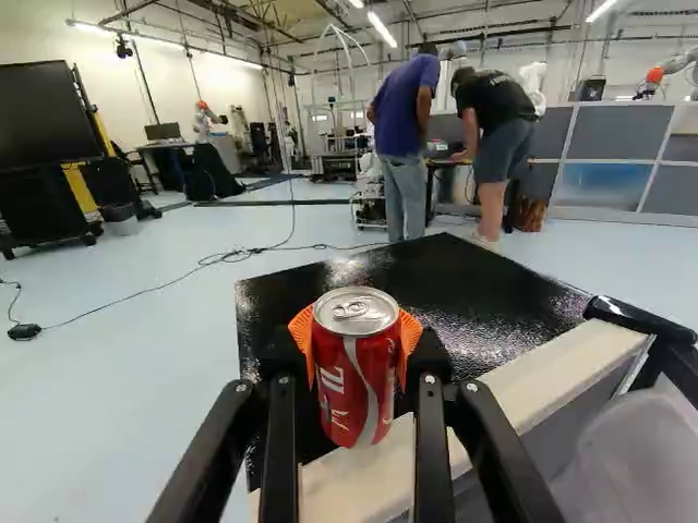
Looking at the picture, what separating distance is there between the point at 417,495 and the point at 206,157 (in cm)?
594.0

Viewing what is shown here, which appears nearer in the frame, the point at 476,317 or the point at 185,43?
the point at 476,317

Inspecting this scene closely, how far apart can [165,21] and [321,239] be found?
6.60m

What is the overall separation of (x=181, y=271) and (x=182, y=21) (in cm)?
683.3

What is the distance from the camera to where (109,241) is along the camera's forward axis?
3.22m

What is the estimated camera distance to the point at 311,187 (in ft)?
18.30

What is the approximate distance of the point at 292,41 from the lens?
670.2cm

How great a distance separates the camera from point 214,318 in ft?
5.54

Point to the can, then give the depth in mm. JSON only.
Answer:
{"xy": [357, 376], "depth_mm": 159}

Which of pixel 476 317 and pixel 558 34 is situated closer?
pixel 476 317

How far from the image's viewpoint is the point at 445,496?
0.266ft

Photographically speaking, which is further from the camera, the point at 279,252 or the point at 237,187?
the point at 237,187

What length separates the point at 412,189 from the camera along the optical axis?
2.03 meters

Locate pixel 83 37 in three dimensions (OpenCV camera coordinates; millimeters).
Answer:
(-4895, -4161, 4291)

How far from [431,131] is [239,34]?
7068 mm

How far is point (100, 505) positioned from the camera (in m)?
0.79

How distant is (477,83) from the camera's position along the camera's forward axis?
1769mm

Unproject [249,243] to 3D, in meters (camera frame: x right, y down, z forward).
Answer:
(-1.222, -0.318, 2.879)
